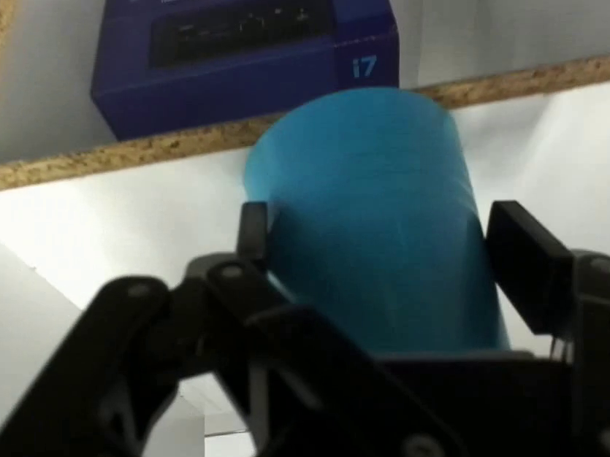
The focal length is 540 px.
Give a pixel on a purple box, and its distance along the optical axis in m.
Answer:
[248,55], 0.307 m

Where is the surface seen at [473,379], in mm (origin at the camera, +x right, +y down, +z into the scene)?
(27, 25, 89)

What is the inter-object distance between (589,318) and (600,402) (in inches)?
0.82

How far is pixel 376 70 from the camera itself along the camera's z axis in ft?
1.017

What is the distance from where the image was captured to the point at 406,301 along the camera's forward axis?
0.432ft

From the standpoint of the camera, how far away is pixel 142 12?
34.3cm

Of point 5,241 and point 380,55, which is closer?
point 5,241

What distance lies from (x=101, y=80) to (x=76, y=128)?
0.045 m

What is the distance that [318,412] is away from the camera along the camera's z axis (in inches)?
3.01

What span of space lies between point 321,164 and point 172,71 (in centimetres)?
19.2

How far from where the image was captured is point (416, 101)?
0.541 feet

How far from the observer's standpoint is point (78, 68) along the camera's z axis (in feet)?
1.001

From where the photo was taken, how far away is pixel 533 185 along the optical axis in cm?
21.0

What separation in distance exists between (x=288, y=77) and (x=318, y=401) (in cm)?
26.0

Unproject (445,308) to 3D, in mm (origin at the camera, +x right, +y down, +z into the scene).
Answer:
(34, 20, 132)

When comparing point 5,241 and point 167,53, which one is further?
point 167,53

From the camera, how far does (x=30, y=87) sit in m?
0.248

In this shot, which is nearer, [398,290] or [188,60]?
[398,290]
